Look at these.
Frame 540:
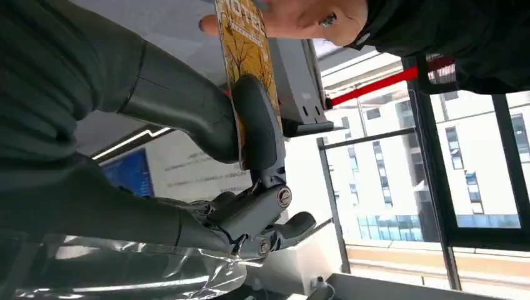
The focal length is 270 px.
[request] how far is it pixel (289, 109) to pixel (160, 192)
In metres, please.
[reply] 4.62 m
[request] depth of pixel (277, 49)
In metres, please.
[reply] 1.20 m
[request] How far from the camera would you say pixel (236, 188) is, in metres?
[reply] 3.72 m
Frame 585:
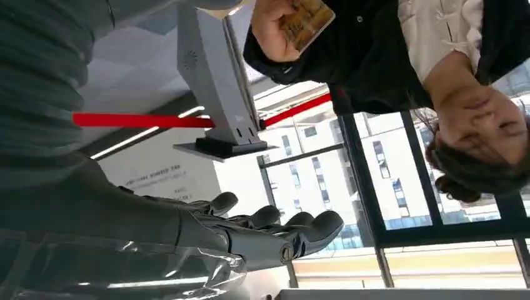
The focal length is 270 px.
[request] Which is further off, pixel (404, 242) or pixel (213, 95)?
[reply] pixel (404, 242)
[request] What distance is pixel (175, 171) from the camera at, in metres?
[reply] 3.52 m
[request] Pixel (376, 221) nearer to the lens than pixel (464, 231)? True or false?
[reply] false
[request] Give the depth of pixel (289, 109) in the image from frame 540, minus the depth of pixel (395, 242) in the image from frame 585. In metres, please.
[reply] -1.85 m
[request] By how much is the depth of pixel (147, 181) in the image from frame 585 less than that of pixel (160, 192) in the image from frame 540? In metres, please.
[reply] 1.38 m
